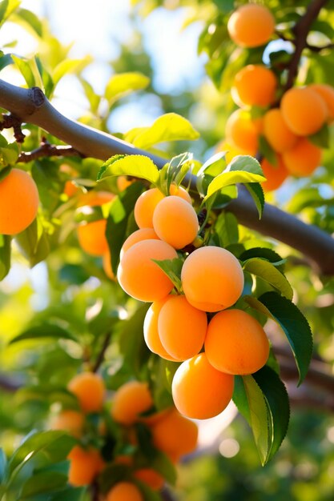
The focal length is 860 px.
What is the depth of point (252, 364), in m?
0.592
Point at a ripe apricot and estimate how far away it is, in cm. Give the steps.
Location: (201, 388)
Edge pixels: (183, 362), (218, 413)
Size in pixels = sqrt((218 - 183)^2 + (413 - 362)^2) = 62 px
Physical size: about 4.4 cm
Depth = focal length * physical size / size in pixels = 860 * 4.4 / 62 = 61.0 cm
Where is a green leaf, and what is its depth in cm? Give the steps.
Location: (288, 326)
Edge pixels: (266, 292), (310, 361)
Size in pixels = sqrt((310 - 266)^2 + (361 - 292)^2) = 82 px
Physical size: about 5.9 cm
Depth = focal length * physical size / size in pixels = 860 * 5.9 / 82 = 61.9 cm
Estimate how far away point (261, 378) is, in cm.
64.6
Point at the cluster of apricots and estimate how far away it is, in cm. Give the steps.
Location: (190, 305)
Edge pixels: (148, 190), (227, 404)
Size in pixels = sqrt((227 - 148)^2 + (404 - 190)^2) = 228 px
Physical size: about 16.0 cm
Depth = focal length * physical size / size in pixels = 860 * 16.0 / 228 = 60.4 cm
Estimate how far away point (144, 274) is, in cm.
60.1
